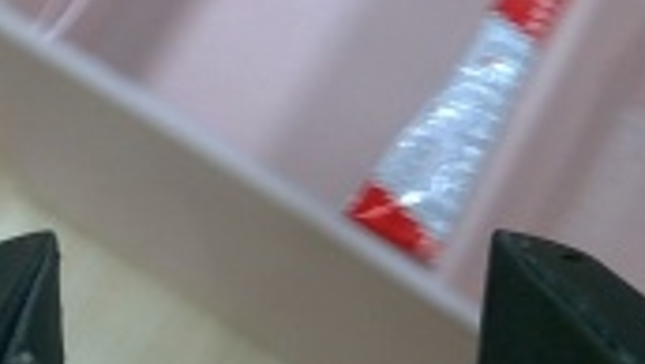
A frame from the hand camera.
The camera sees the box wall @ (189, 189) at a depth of 15 centimeters.
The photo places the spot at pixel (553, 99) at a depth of 30 centimeters.
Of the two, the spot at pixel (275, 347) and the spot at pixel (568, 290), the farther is the spot at pixel (275, 347).
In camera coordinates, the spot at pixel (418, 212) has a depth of 27 centimeters.
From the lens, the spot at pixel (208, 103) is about 26 centimeters away.
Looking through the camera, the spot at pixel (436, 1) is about 30 centimeters away.
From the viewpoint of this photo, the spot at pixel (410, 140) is 28 centimeters away.
